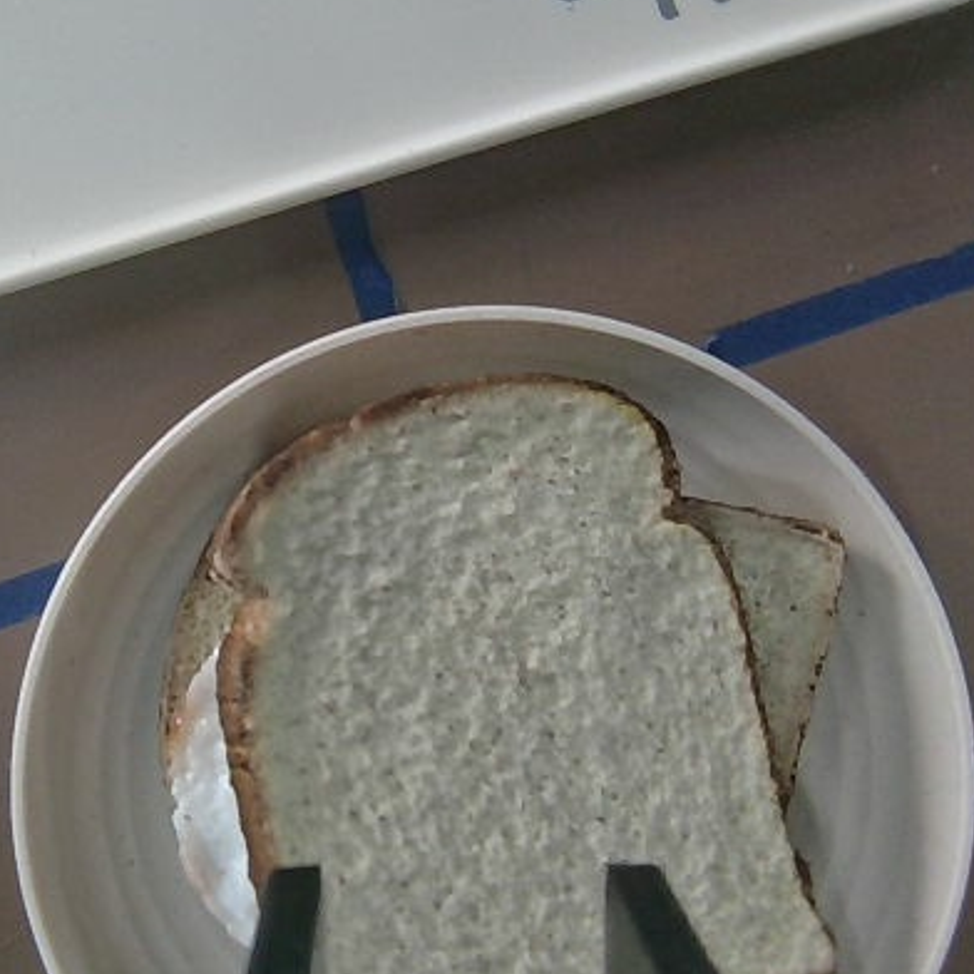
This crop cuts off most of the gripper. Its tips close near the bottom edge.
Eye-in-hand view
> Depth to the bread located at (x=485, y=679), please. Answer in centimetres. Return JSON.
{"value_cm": 22.2}
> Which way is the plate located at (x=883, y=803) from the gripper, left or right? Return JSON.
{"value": "right"}
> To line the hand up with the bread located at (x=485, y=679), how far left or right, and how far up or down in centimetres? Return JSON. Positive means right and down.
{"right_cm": 0.9, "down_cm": -1.9}
